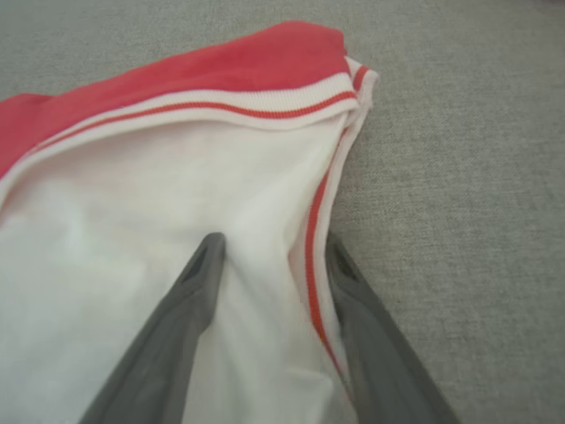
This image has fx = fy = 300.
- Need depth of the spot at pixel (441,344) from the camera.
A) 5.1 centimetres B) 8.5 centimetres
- B
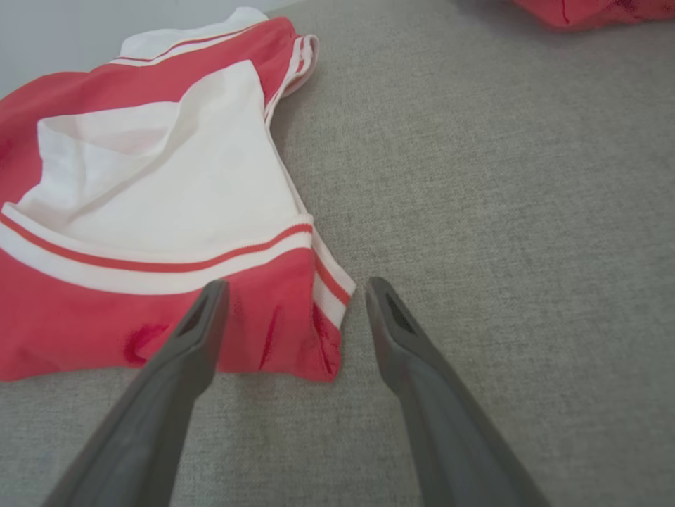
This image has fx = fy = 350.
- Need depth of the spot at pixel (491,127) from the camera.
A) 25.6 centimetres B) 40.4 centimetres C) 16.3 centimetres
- C
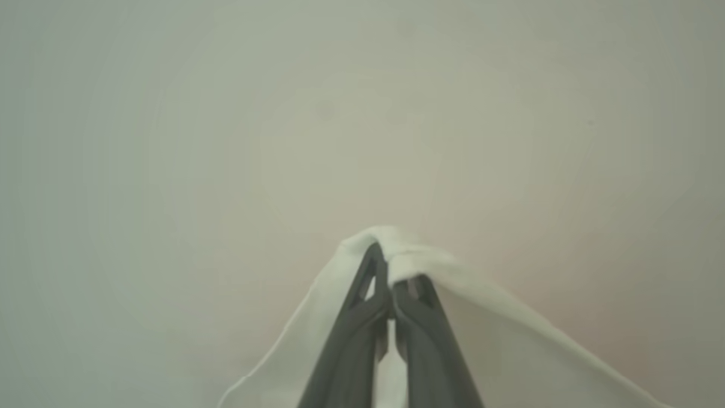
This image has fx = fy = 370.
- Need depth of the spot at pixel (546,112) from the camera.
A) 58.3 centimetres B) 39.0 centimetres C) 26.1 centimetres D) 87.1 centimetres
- C
